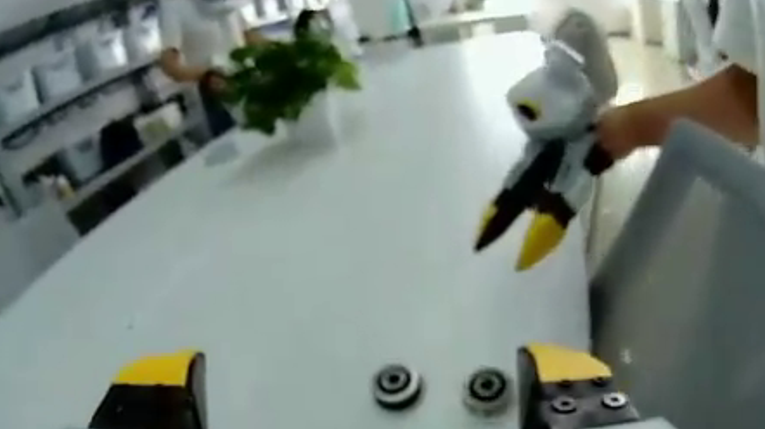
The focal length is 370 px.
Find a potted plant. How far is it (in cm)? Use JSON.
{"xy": [281, 78], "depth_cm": 82.7}
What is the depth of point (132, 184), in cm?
236.7
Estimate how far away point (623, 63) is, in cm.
316.1
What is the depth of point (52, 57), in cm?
145.2
